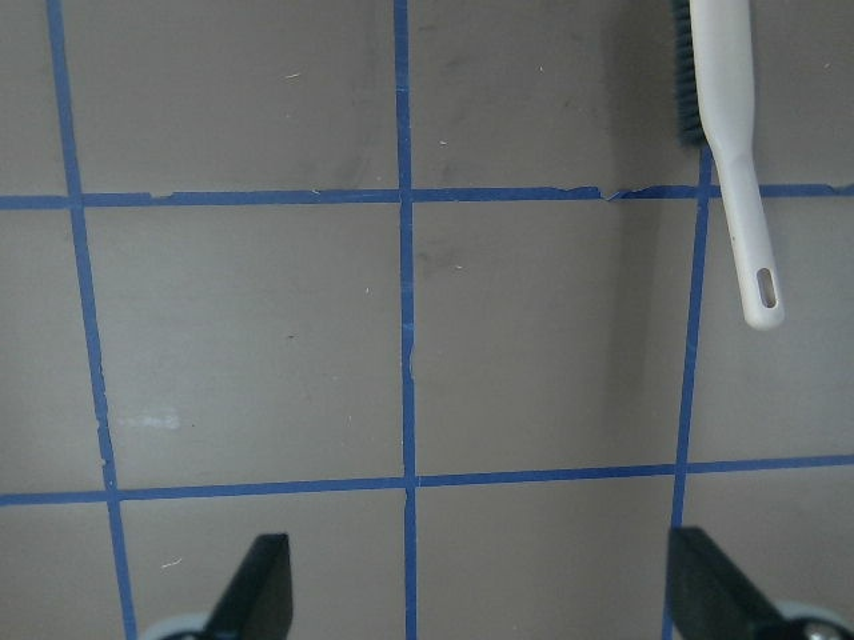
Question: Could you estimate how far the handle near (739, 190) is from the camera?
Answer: Approximately 429mm

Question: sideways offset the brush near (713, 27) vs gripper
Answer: 175mm right

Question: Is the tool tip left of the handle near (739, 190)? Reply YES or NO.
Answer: YES

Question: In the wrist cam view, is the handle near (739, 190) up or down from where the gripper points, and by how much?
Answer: 121mm up

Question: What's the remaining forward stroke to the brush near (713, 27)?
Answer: Approximately 279mm

